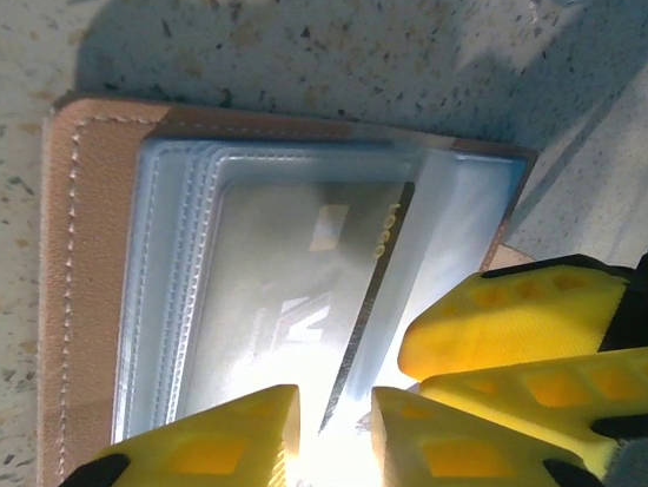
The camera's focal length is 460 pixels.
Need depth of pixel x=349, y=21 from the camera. Approximately 92mm.
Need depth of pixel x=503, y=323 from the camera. Approximately 127mm.
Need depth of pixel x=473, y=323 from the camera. Approximately 127mm.
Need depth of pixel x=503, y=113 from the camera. Approximately 151mm.
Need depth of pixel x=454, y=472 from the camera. Approximately 70mm.
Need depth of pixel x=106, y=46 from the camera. Approximately 66mm.
